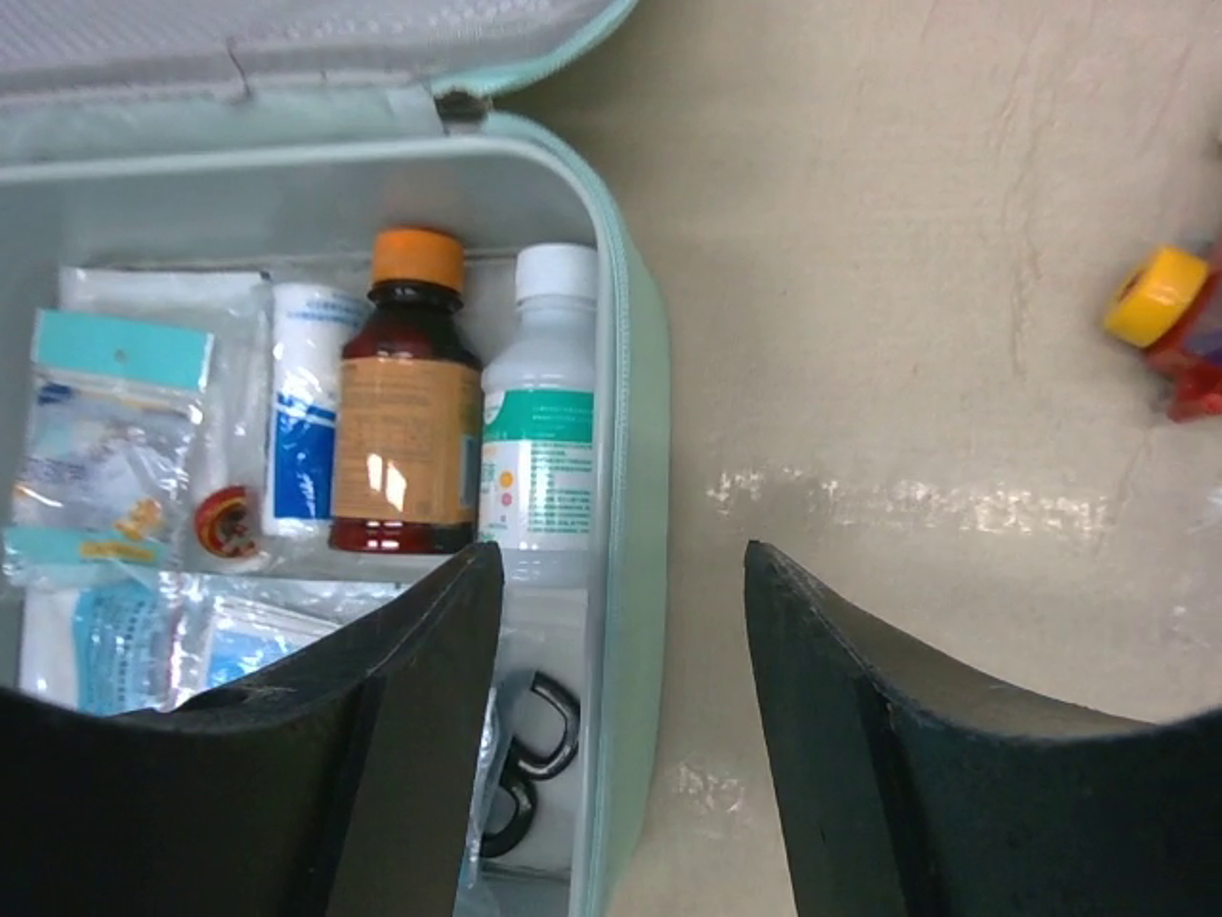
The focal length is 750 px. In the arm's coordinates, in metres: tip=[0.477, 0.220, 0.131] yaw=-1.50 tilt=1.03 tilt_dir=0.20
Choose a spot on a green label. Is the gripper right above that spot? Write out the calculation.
Green label: at (545, 415)
Going straight down, the gripper lands at: (691, 567)
Offset right in the picture ≈ -0.031 m
Offset up in the picture ≈ 0.040 m
Picture right, in the arm's axes = (cos(yaw), sin(yaw)) = (cos(-1.50), sin(-1.50)) = (0.071, -0.997)
Picture up, in the arm's axes = (-sin(yaw), cos(yaw)) = (0.997, 0.071)
Move = offset right × picture right + offset up × picture up = -0.031 × (0.071, -0.997) + 0.040 × (0.997, 0.071) = (0.038, 0.034) m
Goal = tip + move = (0.477, 0.220) + (0.038, 0.034) = (0.515, 0.254) m
Distance to move = √(0.038² + 0.034²) = 0.051 m
Lined up (within 0.02 m)? 0.051 ≥ 0.02, so no
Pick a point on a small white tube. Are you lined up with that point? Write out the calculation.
Small white tube: at (316, 319)
Going straight down, the gripper lands at: (691, 567)
Offset right in the picture ≈ -0.114 m
Offset up in the picture ≈ 0.079 m
Picture right, in the arm's axes = (cos(yaw), sin(yaw)) = (cos(-1.50), sin(-1.50)) = (0.071, -0.997)
Picture up, in the arm's axes = (-sin(yaw), cos(yaw)) = (0.997, 0.071)
Move = offset right × picture right + offset up × picture up = -0.114 × (0.071, -0.997) + 0.079 × (0.997, 0.071) = (0.071, 0.119) m
Goal = tip + move = (0.477, 0.220) + (0.071, 0.119) = (0.548, 0.339) m
Distance to move = √(0.071² + 0.119²) = 0.139 m
Lined up (within 0.02 m)? 0.139 ≥ 0.02, so no
